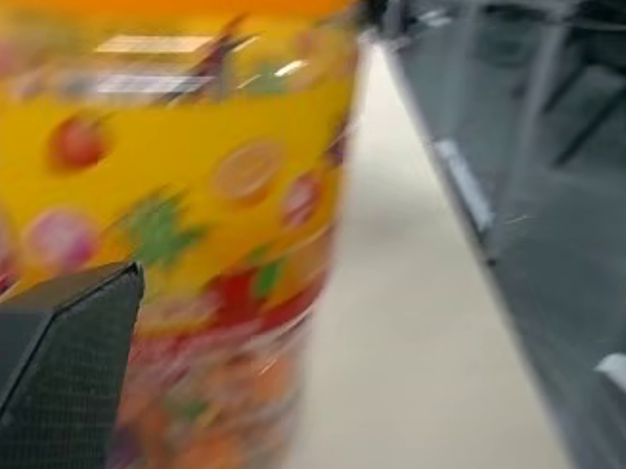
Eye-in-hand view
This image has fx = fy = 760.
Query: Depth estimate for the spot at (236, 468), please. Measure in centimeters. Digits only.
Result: 24.2
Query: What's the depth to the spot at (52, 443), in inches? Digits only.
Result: 2.8
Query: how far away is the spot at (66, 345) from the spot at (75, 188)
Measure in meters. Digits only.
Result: 0.094
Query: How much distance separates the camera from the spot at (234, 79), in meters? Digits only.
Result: 0.164
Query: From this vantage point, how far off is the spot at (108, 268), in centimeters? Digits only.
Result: 10.1
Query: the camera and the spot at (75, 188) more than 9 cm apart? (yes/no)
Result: yes
